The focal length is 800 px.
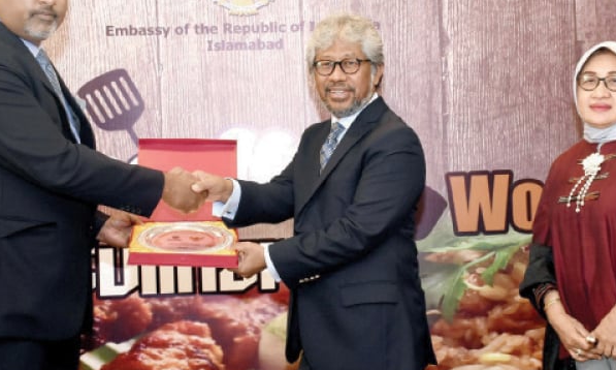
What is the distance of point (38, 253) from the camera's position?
83.1 inches

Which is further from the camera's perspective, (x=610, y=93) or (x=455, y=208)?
(x=455, y=208)

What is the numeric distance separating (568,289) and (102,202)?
1.40 meters

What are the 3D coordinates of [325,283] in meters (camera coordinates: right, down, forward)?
(0.05, 0.29, 2.39)

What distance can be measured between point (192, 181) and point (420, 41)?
1270mm

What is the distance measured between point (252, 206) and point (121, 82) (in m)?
0.92

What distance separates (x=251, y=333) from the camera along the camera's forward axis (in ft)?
10.8

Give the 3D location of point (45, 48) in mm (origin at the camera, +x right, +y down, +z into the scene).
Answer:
(-1046, -546, 3229)

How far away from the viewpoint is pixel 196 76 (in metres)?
3.28

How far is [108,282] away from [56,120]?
121cm

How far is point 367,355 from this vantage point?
2.30m

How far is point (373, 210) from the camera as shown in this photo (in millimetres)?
2317

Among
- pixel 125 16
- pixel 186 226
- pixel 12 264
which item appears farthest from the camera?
pixel 125 16

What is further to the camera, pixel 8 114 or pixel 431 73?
pixel 431 73

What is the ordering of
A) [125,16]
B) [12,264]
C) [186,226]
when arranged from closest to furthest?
[12,264] < [186,226] < [125,16]

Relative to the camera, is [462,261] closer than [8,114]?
No

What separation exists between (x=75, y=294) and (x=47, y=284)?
0.34 feet

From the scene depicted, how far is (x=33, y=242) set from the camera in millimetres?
2107

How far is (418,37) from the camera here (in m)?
3.30

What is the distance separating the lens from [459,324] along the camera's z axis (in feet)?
10.9

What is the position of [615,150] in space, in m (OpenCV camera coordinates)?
(0.94, -0.11, 2.40)

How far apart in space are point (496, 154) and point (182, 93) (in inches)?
52.4

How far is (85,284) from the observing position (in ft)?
7.37
